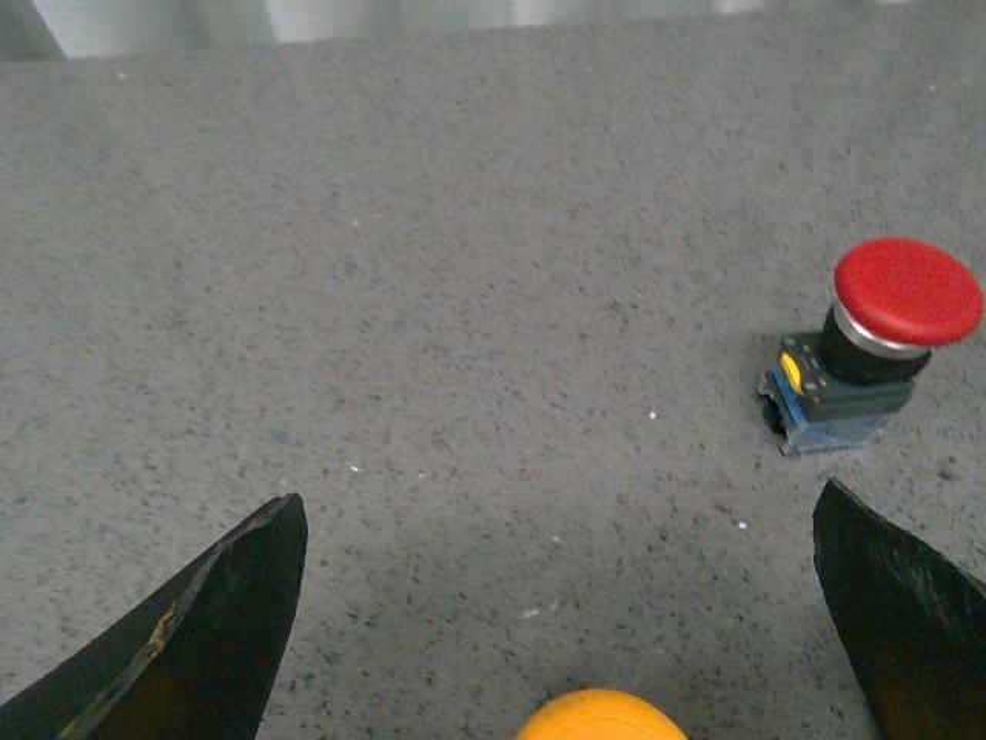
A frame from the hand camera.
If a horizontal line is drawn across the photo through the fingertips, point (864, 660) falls below it.
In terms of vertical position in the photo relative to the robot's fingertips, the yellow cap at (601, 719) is further down.
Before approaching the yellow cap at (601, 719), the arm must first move 0.010 m right and 0.045 m down.
